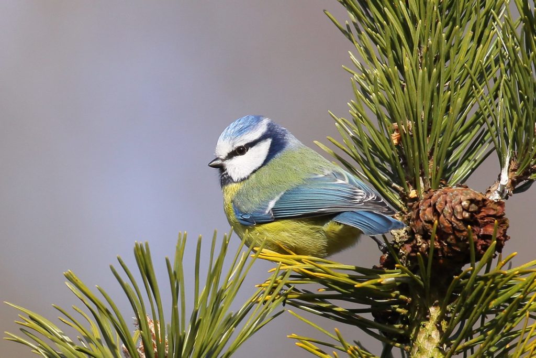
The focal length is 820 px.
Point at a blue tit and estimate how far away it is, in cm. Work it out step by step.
Location: (292, 193)
Opposite edges: (216, 151), (400, 228)
Size in pixels = sqrt((400 - 216)**2 + (228 - 151)**2) = 199 px
True size ~ 9.7 cm
Depth = focal length * true size / size in pixels = 820 * 9.7 / 199 = 40.0 cm
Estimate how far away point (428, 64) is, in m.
0.28
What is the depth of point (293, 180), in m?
0.41
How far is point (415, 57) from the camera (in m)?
0.29
